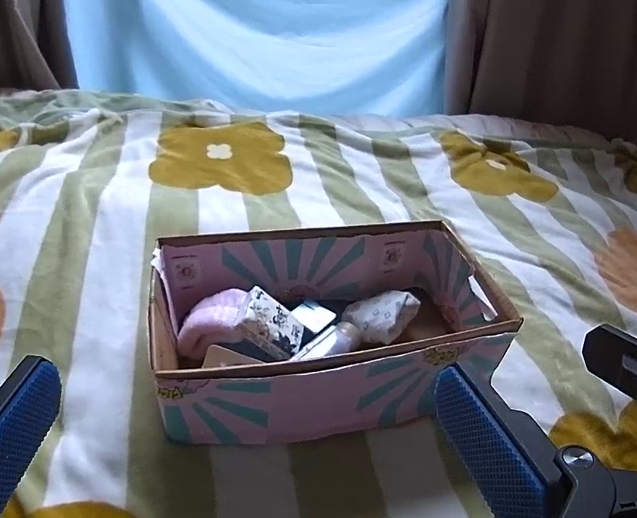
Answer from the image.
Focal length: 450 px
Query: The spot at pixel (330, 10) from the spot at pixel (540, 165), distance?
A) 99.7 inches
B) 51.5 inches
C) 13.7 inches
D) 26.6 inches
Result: D
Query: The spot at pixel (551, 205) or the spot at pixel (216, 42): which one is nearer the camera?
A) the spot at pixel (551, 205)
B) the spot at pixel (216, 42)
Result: A
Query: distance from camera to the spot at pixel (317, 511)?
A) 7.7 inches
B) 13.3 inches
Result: B
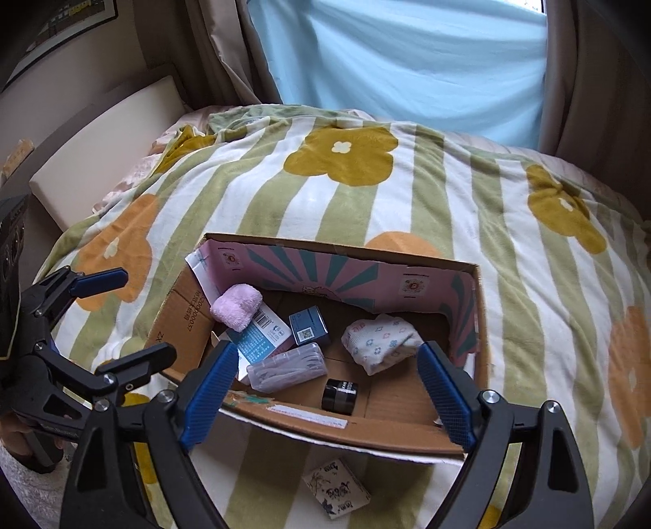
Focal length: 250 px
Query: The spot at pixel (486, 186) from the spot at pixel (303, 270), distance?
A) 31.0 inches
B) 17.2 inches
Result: B
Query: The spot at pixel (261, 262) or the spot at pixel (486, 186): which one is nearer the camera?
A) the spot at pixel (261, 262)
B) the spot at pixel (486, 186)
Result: A
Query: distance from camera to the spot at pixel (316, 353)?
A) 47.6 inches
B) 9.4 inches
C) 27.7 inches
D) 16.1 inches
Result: B
